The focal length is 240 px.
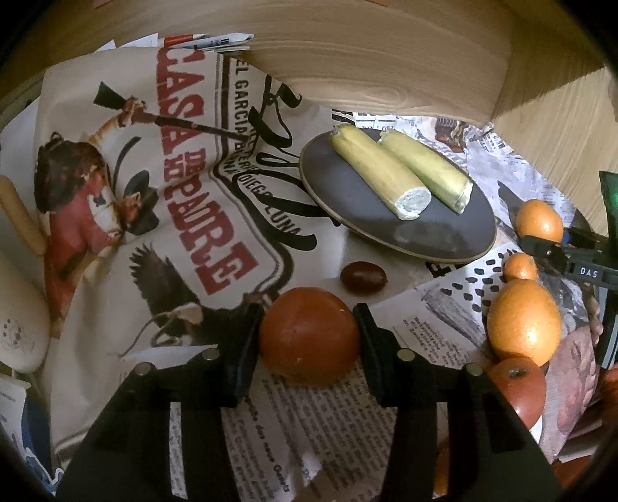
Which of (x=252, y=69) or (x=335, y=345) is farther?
(x=252, y=69)

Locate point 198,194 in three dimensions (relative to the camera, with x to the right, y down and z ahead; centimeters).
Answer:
(-9.3, -4.5, 18.1)

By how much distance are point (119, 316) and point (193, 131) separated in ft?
0.493

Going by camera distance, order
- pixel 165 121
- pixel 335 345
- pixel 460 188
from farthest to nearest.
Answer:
pixel 460 188
pixel 165 121
pixel 335 345

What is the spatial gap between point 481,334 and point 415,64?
1.211 feet

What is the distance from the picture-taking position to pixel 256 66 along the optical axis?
22.7cm

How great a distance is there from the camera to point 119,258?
5.19 inches

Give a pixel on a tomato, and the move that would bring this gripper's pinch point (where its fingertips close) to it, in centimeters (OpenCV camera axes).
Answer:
(309, 336), offset (0.0, -0.2, -4.7)

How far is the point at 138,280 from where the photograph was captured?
12.5 centimetres

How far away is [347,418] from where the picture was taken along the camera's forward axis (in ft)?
0.296

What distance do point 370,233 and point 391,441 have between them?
12.3 centimetres

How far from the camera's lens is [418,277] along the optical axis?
152 mm

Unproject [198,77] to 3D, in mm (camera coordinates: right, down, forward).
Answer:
(-83, -129, 130)

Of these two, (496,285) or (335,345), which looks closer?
(335,345)

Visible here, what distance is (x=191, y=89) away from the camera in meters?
0.134

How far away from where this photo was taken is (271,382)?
0.100 m

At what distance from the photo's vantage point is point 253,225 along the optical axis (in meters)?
0.165

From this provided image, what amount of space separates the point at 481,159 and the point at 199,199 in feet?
1.480
